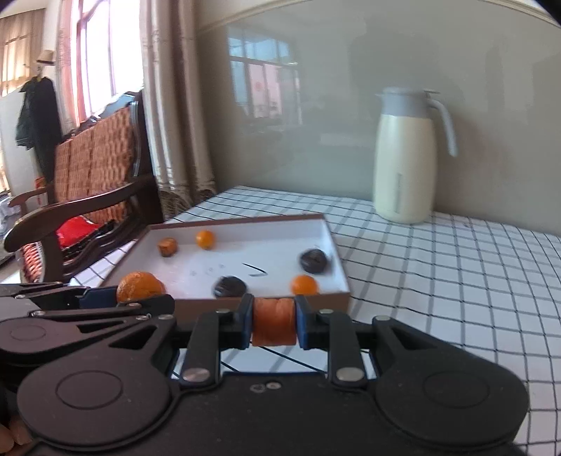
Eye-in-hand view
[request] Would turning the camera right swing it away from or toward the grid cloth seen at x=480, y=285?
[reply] Toward.
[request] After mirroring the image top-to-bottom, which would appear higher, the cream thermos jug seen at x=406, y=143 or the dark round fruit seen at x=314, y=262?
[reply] The dark round fruit.
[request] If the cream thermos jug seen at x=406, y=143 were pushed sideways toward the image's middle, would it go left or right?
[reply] Left.
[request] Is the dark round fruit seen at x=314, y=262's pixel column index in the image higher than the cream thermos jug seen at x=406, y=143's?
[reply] No.
